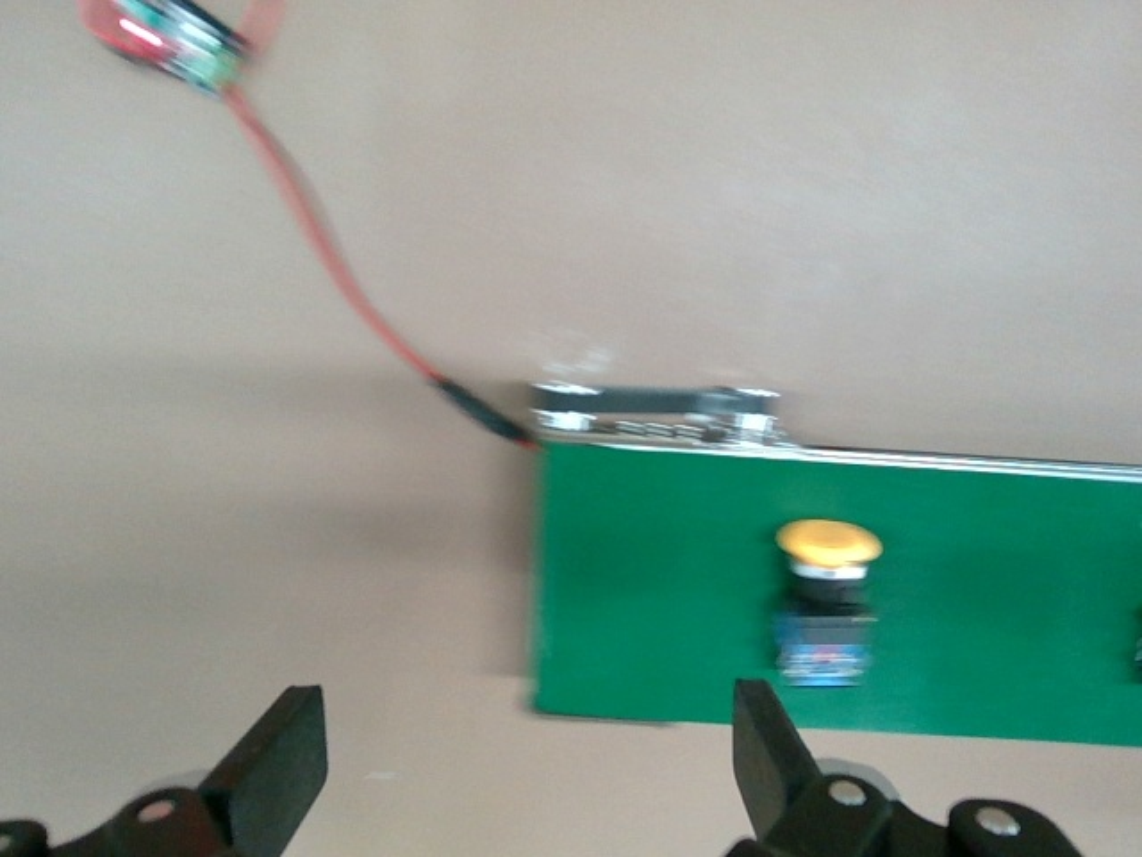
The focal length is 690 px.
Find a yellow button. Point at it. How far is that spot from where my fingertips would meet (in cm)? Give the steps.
Where the fingertips would meet: at (533, 698), depth ≈ 16.4 cm
Yellow button: at (814, 543), depth ≈ 34.1 cm
Ahead = object depth − fingertip depth = 34.1 − 16.4 = 17.7 cm
Right of the fingertips ≈ 12.8 cm
Down from the fingertips ≈ -0.9 cm
Straight-line distance = √(ahead² + right² + down²) = √(17.7² + 12.8² + (-0.9)²) = 21.9 cm
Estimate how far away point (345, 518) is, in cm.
41.9
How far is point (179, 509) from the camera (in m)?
0.418
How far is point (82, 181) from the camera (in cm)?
37.6
